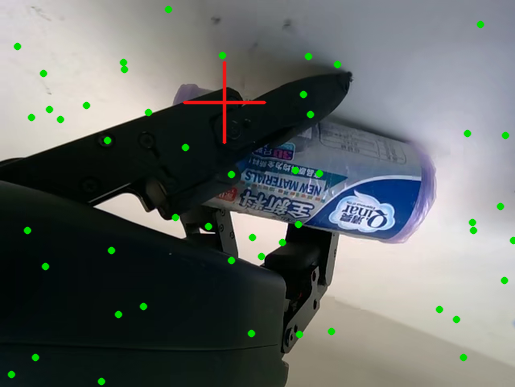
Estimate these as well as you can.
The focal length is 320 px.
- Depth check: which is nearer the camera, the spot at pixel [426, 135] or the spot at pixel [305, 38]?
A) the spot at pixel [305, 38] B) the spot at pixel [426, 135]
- A) the spot at pixel [305, 38]
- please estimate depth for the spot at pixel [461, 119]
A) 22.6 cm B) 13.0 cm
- B) 13.0 cm
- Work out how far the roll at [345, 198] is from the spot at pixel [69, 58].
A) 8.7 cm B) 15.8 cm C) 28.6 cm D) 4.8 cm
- B) 15.8 cm
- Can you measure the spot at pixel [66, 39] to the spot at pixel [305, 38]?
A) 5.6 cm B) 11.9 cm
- B) 11.9 cm
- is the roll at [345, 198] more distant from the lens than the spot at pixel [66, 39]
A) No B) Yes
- A) No
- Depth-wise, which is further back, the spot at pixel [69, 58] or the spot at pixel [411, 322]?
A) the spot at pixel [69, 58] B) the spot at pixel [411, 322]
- B) the spot at pixel [411, 322]
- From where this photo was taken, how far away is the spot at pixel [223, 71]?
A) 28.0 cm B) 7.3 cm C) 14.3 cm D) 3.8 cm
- C) 14.3 cm
